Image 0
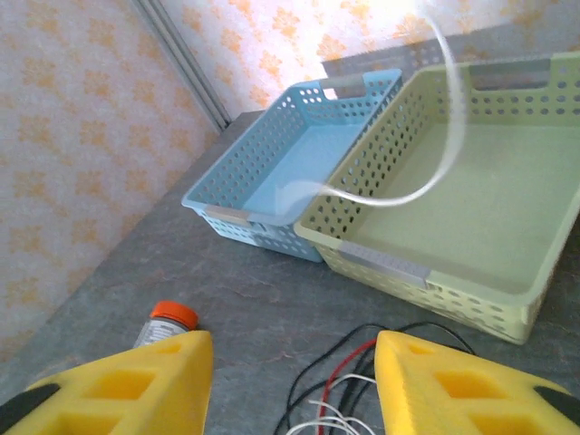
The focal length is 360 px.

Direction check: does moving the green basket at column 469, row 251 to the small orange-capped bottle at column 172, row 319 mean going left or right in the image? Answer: left
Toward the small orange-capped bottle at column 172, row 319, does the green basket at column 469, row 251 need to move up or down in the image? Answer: down
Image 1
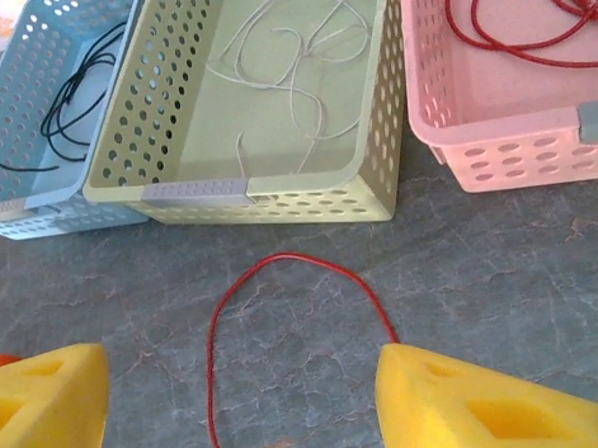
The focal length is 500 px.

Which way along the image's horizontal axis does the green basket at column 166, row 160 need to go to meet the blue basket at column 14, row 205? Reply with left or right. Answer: left
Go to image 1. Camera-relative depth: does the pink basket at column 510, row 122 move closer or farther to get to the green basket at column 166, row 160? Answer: farther
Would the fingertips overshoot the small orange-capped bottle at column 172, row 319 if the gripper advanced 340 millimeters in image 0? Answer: yes
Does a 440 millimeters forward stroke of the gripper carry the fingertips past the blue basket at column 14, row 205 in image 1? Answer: yes
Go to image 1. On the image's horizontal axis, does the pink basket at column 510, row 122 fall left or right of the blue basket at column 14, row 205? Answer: right
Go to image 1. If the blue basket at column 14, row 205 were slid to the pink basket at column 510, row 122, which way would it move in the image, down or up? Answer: up
